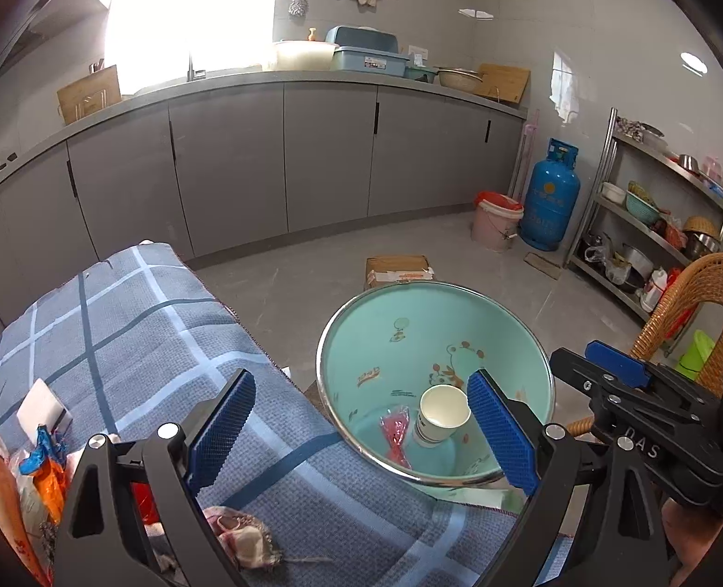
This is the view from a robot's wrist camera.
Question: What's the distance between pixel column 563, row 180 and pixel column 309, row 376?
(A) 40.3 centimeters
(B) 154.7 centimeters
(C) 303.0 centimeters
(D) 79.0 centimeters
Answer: (B)

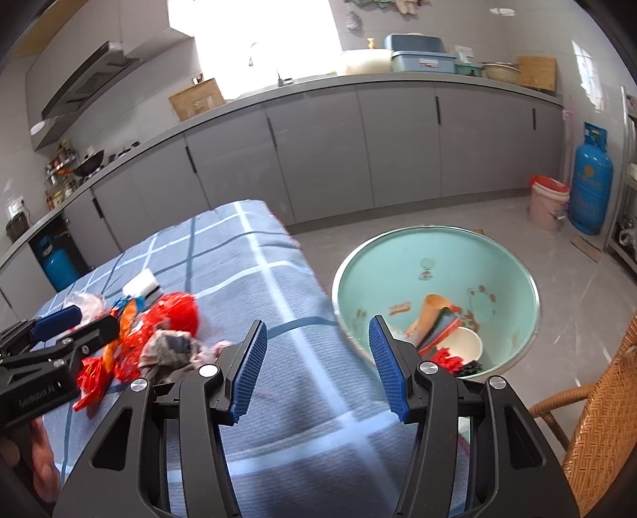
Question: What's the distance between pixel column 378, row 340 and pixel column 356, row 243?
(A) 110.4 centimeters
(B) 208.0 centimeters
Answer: (A)

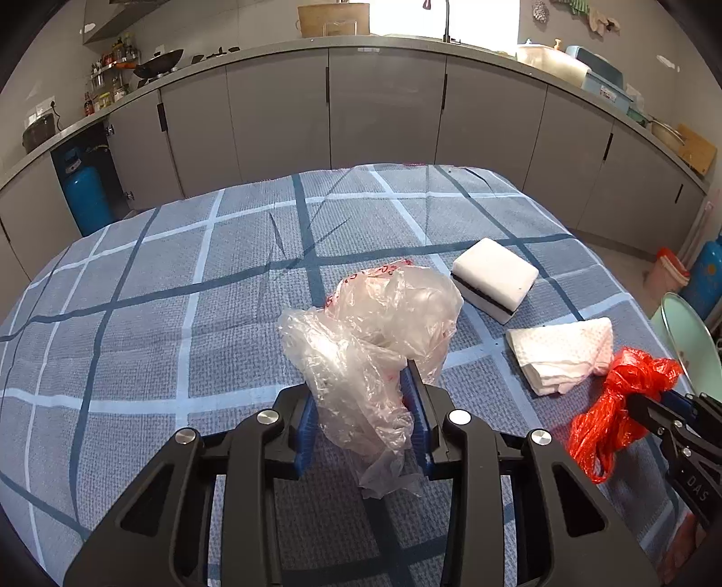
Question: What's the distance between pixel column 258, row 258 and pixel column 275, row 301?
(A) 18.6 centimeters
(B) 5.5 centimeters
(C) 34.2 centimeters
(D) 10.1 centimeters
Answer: (B)

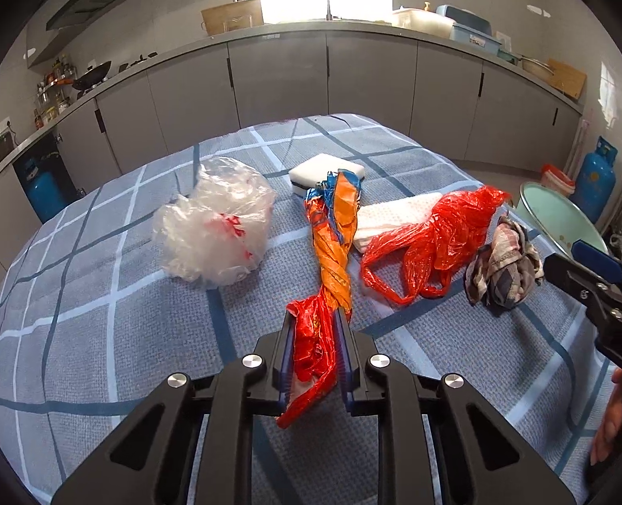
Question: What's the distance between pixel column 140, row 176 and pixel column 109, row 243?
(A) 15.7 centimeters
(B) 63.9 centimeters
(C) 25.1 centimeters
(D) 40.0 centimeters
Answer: (A)

